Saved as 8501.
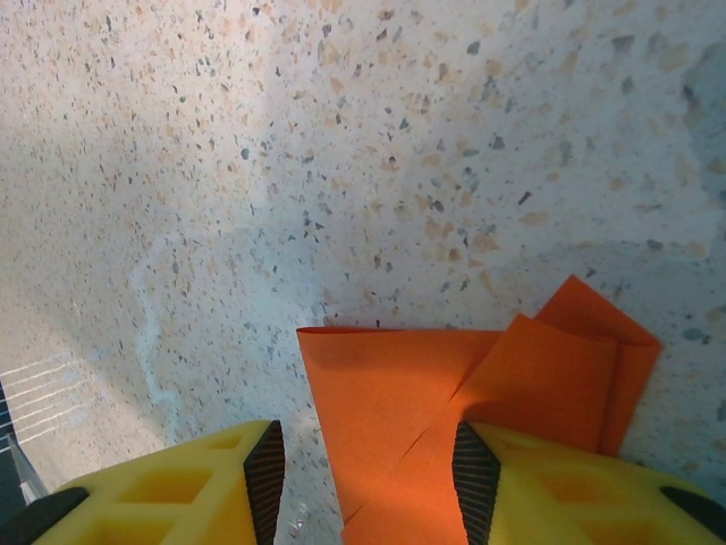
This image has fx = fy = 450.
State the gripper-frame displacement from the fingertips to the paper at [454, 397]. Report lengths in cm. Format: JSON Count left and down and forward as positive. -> {"left_cm": -1.7, "down_cm": -1.1, "forward_cm": 0.1}
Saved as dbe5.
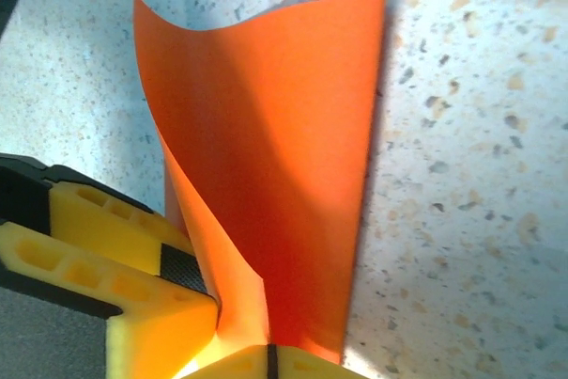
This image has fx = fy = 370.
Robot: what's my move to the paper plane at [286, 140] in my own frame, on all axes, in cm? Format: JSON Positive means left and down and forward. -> {"left_cm": -0.3, "down_cm": -5.0, "forward_cm": 3.0}
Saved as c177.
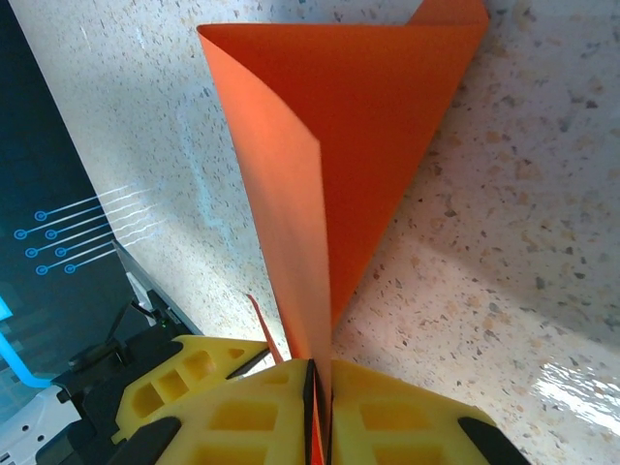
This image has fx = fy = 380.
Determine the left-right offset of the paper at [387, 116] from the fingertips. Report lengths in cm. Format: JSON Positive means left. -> {"left_cm": -1.4}
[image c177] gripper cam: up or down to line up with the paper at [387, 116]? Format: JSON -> {"result": "up"}
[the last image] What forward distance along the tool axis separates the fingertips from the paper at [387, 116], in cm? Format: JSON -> {"result_cm": 1.0}
